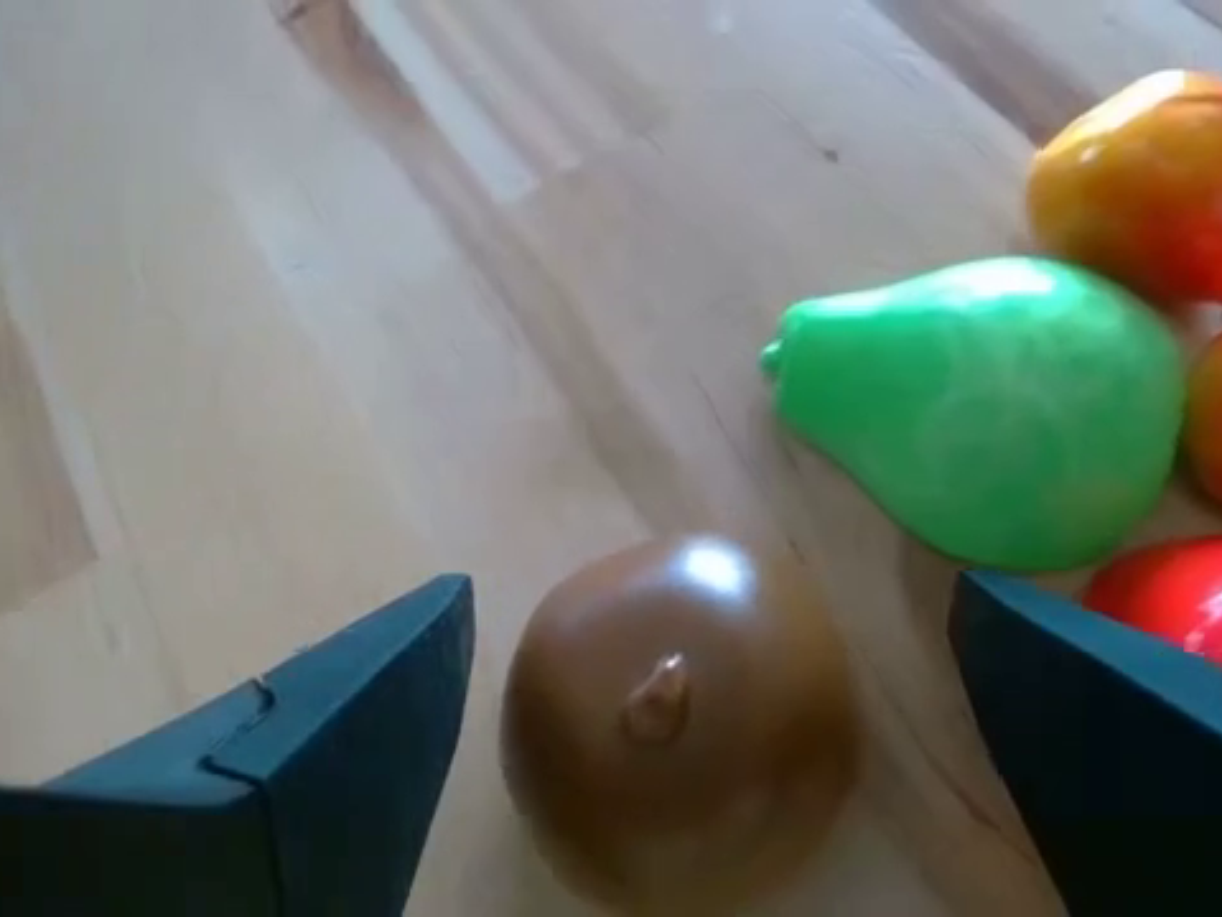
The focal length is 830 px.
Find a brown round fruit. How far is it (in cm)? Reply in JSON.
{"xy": [673, 711], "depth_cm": 9.0}
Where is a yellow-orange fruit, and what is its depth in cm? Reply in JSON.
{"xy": [1146, 184], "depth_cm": 11.6}
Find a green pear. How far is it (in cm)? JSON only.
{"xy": [991, 408], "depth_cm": 11.1}
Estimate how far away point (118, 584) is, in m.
0.14
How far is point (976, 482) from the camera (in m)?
0.11
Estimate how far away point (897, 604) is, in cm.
12.2
